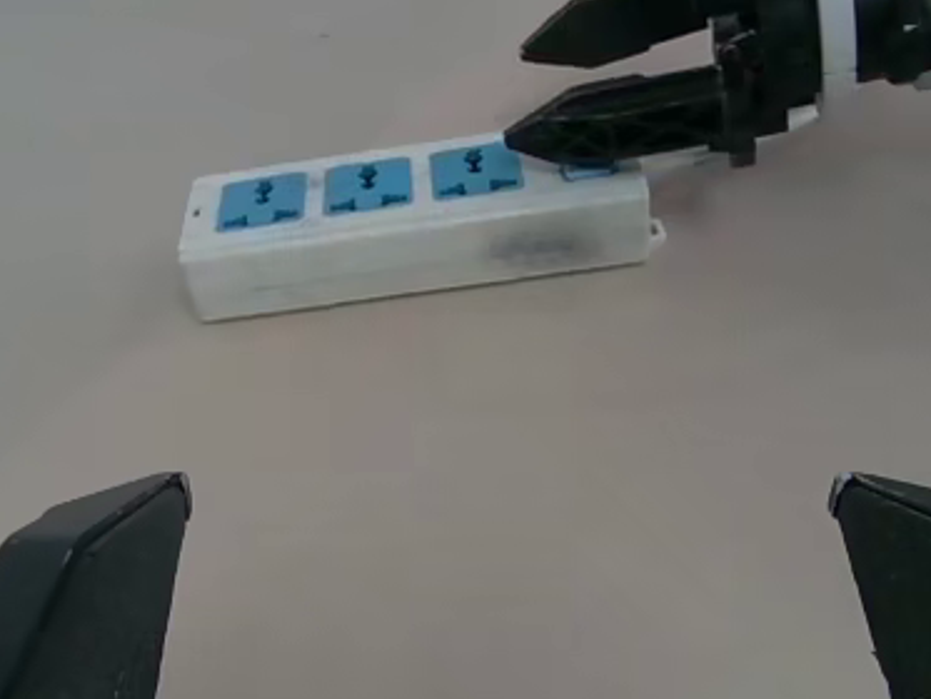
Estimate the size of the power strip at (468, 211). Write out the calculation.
Physical size: about 17.3 cm
Edges: (177, 251), (647, 187)
Apparent size = sqrt((647 - 177)^2 + (251 - 187)^2) = 474 px
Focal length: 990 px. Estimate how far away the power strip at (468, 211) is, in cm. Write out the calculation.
Distance = focal length * physical size / apparent size = 990 * 17.3 / 474 = 36.1 cm
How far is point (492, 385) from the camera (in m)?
0.34
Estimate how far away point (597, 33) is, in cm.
40.0
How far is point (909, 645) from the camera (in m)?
0.09
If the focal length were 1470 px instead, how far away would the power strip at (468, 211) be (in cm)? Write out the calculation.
Distance = focal length * physical size / apparent size = 1470 * 17.3 / 474 = 53.7 cm
